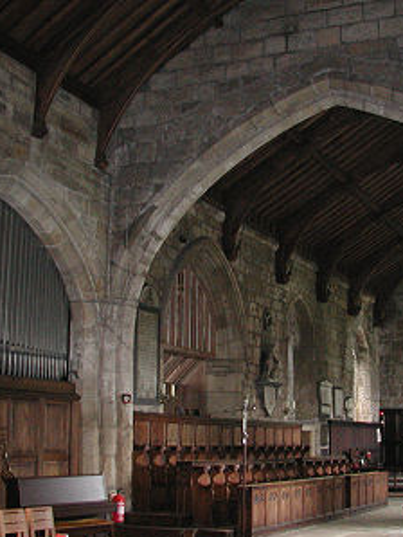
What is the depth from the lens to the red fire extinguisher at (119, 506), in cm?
906.2
